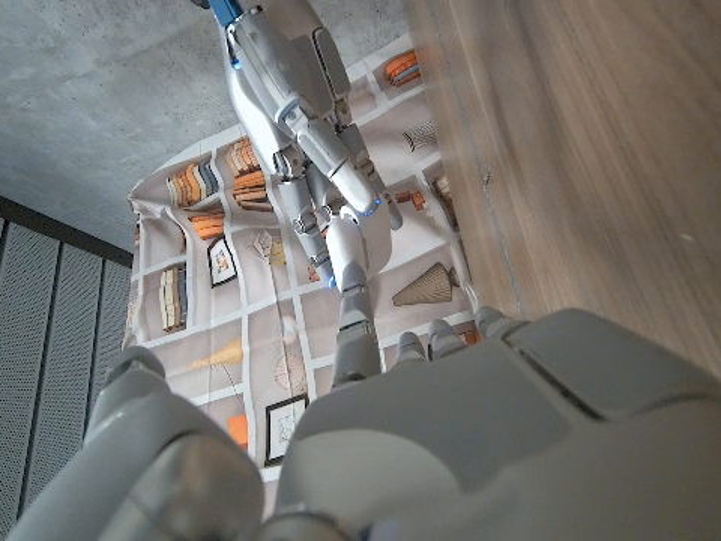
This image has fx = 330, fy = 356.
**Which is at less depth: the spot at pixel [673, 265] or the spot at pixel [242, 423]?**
the spot at pixel [673, 265]

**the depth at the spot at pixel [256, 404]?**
about 68.9 centimeters

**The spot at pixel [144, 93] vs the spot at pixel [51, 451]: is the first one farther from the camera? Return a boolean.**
false

